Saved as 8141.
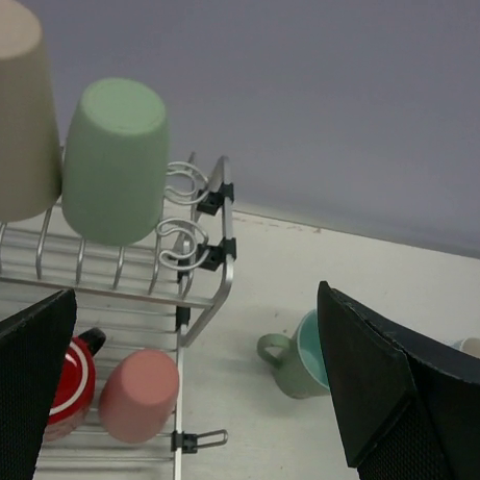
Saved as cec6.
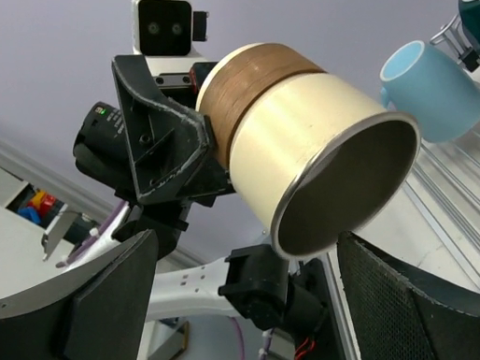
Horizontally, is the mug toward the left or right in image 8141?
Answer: left
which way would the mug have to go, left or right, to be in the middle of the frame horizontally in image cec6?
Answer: left
